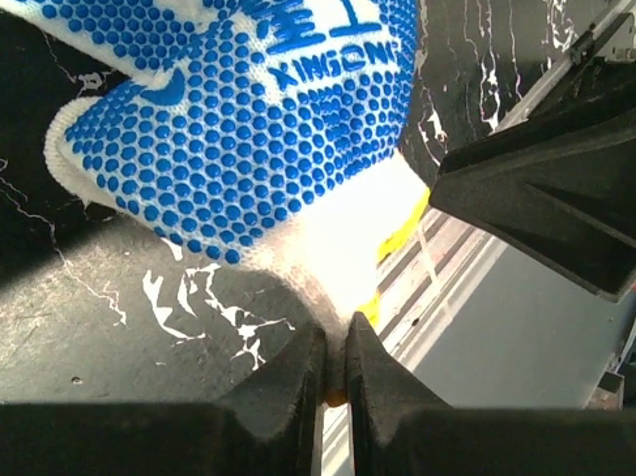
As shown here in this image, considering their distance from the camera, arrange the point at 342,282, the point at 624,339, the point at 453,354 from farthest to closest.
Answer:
the point at 624,339, the point at 453,354, the point at 342,282

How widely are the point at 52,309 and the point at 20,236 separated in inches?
1.04

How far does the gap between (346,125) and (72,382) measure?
0.129 m

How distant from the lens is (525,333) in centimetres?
46.0

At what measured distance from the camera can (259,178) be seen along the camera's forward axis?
0.401 ft

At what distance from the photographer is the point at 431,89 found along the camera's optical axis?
0.928ft

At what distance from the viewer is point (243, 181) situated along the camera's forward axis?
0.398ft

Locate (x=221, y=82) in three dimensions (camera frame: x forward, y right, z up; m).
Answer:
(0.123, -0.023, 0.037)

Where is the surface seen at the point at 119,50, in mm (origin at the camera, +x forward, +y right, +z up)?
(149, -56, 53)

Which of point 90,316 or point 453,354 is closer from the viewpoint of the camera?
point 90,316

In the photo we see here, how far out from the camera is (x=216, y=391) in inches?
8.78

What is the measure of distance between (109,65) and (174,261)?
73mm

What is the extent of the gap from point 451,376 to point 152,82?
12.48 inches

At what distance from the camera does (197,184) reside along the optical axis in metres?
0.120

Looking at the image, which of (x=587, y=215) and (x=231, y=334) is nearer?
(x=587, y=215)

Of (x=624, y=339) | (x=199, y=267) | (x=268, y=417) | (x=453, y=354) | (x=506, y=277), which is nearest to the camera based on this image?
(x=268, y=417)

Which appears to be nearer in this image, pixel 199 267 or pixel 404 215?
pixel 404 215

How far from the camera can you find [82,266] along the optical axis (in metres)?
0.171

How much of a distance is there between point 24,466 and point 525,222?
191mm

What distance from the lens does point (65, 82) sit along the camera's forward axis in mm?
156

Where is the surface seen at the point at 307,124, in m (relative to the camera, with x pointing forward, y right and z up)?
(0.128, -0.002, 0.028)

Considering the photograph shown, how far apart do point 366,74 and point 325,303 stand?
0.209ft

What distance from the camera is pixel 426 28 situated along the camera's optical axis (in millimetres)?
267
